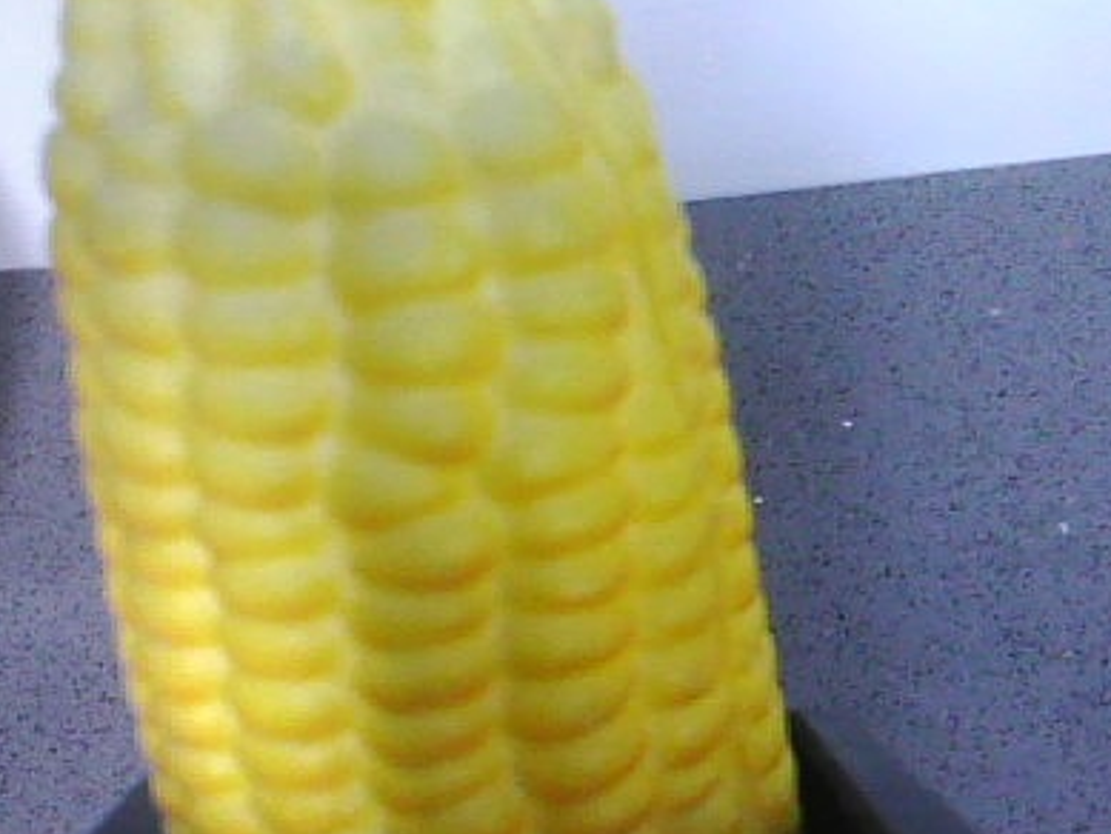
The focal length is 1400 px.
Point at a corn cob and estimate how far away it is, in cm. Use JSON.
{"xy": [406, 429], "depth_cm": 8.0}
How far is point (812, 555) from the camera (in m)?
0.47
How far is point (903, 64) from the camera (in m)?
0.49
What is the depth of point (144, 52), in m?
0.08
